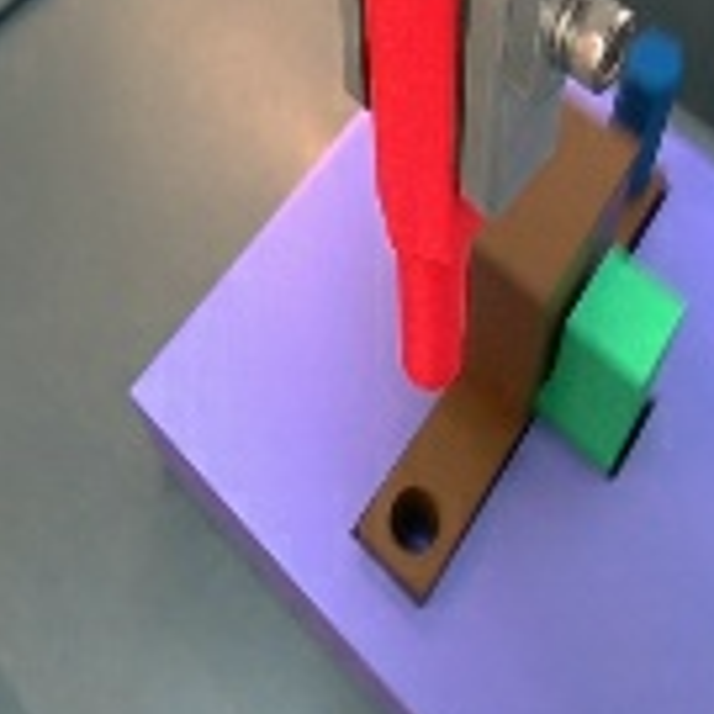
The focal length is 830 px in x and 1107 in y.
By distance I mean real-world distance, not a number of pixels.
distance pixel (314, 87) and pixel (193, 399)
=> Approximately 7.2 inches
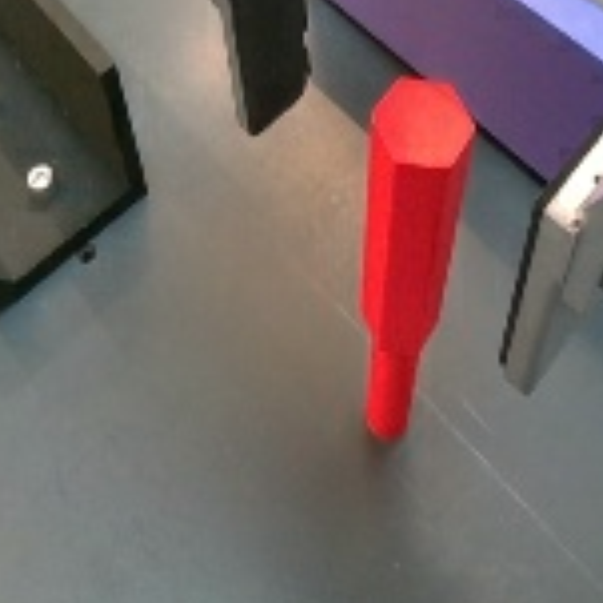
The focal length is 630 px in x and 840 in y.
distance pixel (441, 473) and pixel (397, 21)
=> Approximately 6.1 inches
